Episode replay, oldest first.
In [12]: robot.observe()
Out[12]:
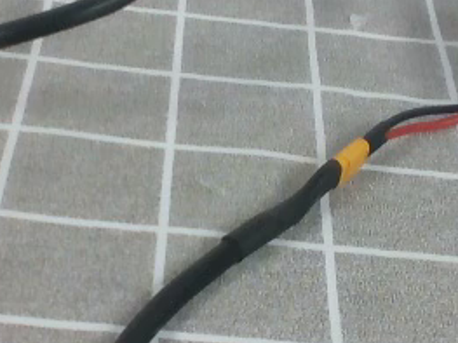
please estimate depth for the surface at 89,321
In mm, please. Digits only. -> 273
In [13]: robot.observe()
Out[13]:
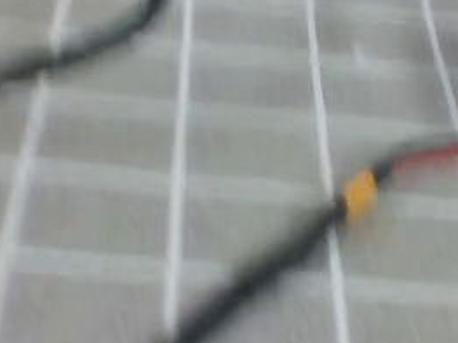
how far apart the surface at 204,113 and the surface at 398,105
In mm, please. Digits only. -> 71
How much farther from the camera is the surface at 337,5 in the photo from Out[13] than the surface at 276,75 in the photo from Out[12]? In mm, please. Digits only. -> 62
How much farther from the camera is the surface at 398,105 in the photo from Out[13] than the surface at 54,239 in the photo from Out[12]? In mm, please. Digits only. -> 86
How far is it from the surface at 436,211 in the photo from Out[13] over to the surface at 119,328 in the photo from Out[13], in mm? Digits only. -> 113
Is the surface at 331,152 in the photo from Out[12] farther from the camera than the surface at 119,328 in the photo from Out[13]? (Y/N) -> Y
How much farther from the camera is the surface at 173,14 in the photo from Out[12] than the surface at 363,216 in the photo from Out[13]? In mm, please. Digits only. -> 60
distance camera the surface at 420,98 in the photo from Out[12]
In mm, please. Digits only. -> 369
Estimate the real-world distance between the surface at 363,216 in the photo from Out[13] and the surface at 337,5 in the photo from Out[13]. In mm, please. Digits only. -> 128
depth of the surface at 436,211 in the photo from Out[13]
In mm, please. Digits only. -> 338
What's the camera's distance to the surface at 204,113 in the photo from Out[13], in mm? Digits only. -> 367
